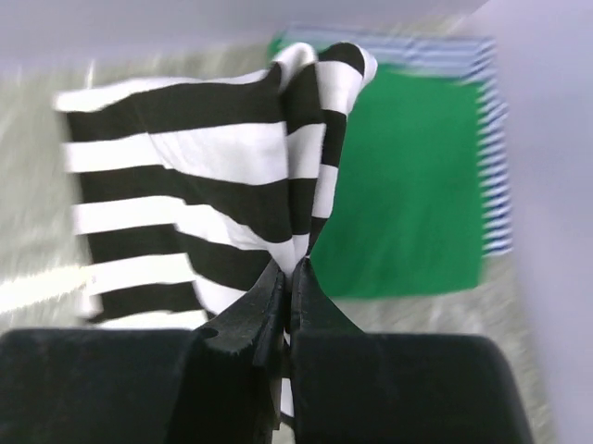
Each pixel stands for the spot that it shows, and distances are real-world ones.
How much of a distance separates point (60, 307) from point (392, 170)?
259 mm

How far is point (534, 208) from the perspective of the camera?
0.348 meters

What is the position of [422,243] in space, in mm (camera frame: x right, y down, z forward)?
(94, 19, 288)

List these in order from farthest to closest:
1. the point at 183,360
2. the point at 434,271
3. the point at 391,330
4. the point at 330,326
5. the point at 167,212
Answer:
1. the point at 391,330
2. the point at 434,271
3. the point at 167,212
4. the point at 330,326
5. the point at 183,360

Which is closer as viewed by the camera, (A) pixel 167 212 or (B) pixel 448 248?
(A) pixel 167 212

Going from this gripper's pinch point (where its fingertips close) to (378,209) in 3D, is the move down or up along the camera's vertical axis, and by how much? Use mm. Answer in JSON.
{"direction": "up", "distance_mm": 27}

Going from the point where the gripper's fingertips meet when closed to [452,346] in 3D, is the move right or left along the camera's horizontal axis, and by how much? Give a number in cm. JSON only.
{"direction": "right", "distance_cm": 1.9}

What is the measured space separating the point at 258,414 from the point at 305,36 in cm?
30.7

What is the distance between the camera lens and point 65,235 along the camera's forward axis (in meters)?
0.253

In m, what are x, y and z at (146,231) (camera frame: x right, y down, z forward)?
(-0.105, 0.008, 0.243)

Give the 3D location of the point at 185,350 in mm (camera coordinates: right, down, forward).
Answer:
(-11, 12, 33)

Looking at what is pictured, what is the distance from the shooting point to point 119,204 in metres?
0.245

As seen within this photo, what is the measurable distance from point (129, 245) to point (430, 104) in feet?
0.834

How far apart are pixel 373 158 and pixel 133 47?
0.629 ft

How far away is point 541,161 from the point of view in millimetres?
329

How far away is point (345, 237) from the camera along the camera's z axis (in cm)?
27.1

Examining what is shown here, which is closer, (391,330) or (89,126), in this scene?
(89,126)

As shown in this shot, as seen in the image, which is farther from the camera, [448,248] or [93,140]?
[448,248]

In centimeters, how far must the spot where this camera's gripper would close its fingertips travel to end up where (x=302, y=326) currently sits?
7.1

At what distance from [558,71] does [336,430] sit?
36.6 cm

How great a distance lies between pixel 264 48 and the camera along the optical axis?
0.992 ft

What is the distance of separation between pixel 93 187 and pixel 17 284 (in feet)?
0.272

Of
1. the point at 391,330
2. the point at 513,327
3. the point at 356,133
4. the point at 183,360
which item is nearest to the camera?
the point at 183,360

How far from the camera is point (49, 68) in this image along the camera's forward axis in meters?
0.252

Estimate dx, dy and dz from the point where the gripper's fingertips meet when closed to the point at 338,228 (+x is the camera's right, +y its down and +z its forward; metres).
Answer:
(0.031, -0.012, 0.120)

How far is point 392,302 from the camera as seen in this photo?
330mm

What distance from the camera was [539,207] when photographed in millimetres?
341
